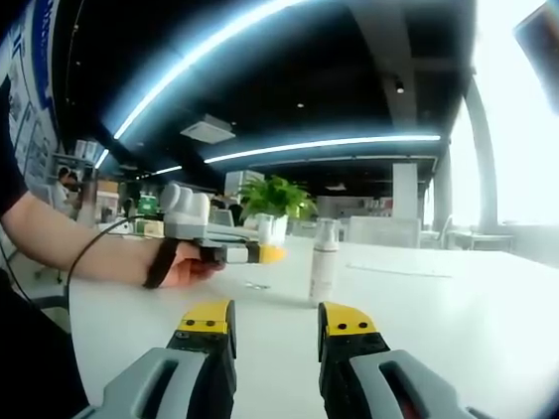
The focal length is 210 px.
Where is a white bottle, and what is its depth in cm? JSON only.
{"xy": [327, 240], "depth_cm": 26.8}
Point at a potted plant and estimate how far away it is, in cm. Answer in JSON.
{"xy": [276, 197], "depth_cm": 95.4}
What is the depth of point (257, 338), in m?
0.17
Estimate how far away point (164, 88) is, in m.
2.57
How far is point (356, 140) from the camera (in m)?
3.79
